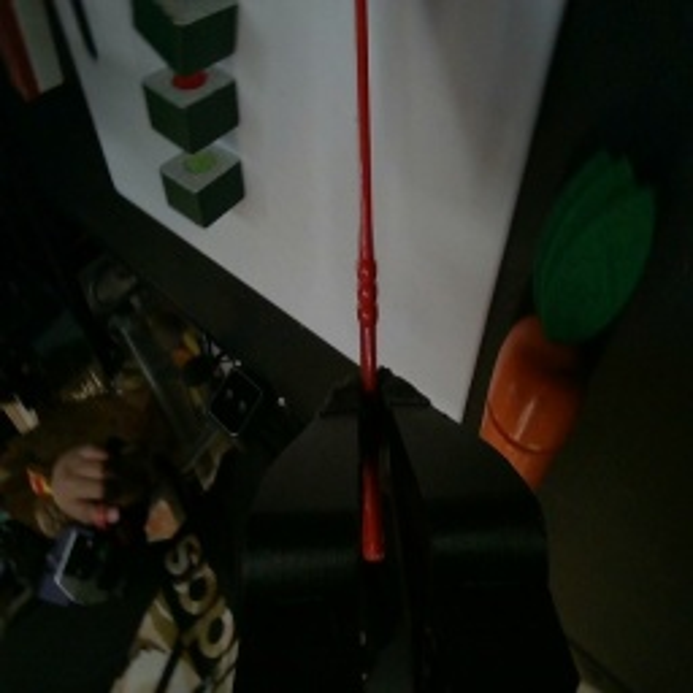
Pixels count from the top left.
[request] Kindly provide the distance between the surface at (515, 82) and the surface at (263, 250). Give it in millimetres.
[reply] 186 mm
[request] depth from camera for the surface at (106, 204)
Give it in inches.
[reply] 16.6 in
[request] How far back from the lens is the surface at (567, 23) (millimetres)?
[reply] 126 mm
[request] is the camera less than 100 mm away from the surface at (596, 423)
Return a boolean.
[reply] false
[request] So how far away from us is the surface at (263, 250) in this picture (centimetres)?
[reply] 28.8 cm
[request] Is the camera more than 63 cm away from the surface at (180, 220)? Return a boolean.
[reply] false
